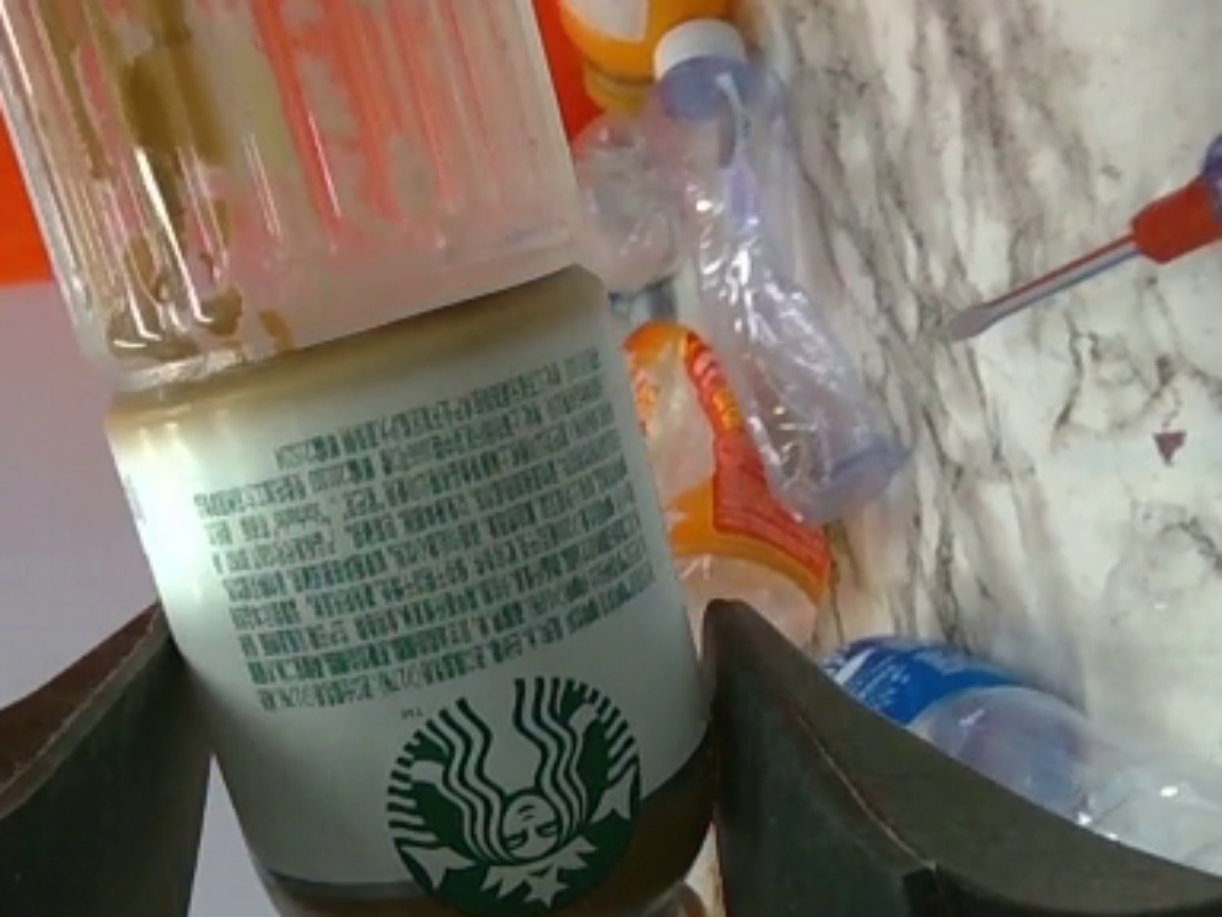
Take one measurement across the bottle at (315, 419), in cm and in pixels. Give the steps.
Physical span ≈ 4.7 cm
Edge pixels: (125, 482), (609, 323)
Span in pixels = sqrt((609 - 125)^2 + (482 - 323)^2) = 509 px
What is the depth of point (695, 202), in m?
0.443
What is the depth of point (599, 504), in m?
0.117
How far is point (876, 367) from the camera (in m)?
0.398
